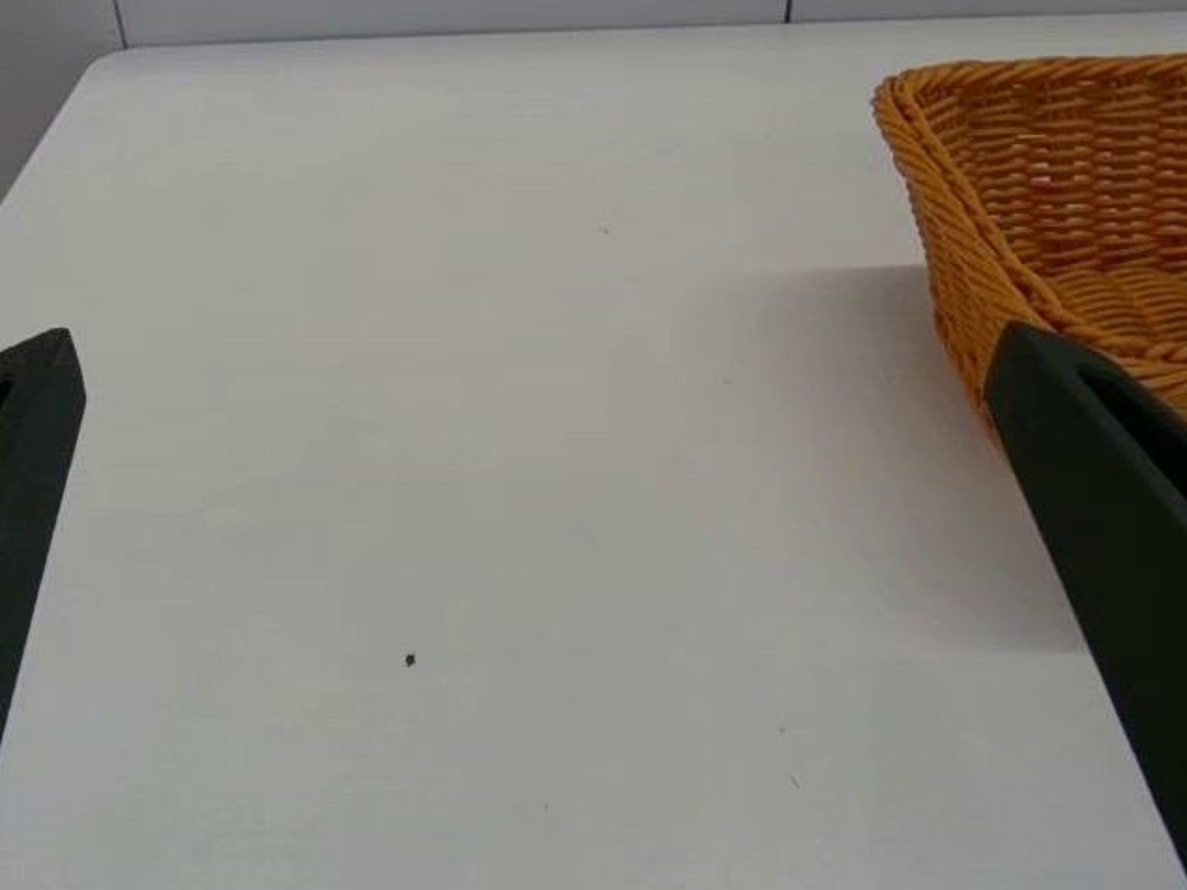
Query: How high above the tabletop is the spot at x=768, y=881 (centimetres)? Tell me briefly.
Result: It's 0.0 centimeters up.
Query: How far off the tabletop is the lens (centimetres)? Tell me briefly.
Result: The camera is at 29.1 centimeters.
